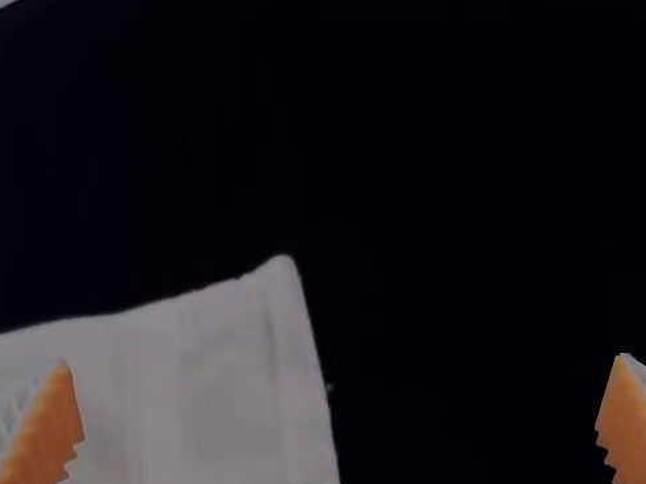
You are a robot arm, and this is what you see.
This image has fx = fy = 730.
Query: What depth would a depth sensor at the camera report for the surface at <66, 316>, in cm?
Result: Around 33.8 centimeters.
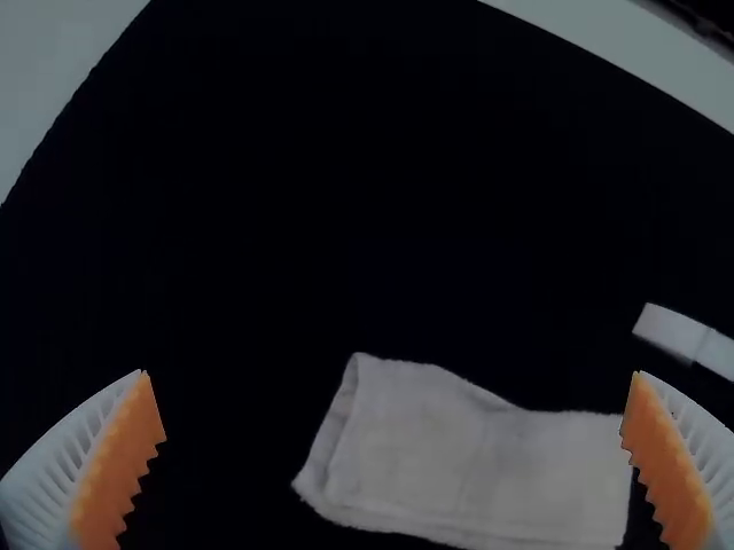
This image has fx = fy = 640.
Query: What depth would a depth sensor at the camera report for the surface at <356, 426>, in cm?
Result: Around 38.5 centimeters.
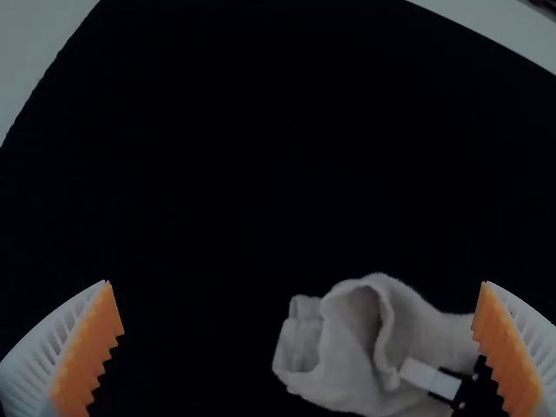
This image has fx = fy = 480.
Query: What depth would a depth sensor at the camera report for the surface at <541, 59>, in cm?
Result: Around 74.6 centimeters.
